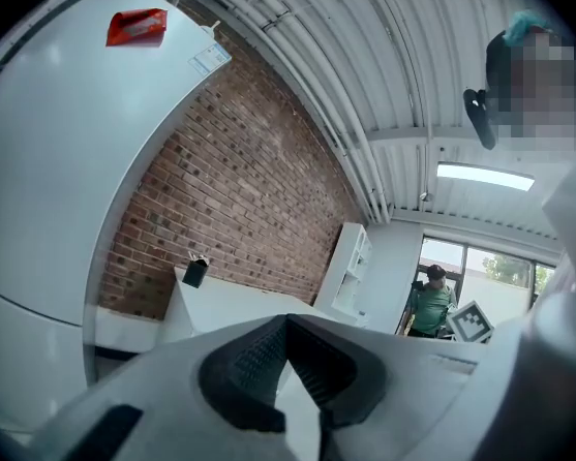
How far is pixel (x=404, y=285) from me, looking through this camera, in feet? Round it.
8 feet
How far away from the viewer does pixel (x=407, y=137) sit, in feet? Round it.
4 feet
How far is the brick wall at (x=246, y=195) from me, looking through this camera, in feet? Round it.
4 feet
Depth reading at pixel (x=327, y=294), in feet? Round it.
6 feet
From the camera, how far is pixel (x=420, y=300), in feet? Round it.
4 feet
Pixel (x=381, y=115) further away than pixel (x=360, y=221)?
No
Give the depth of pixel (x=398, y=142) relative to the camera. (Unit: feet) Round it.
5 feet
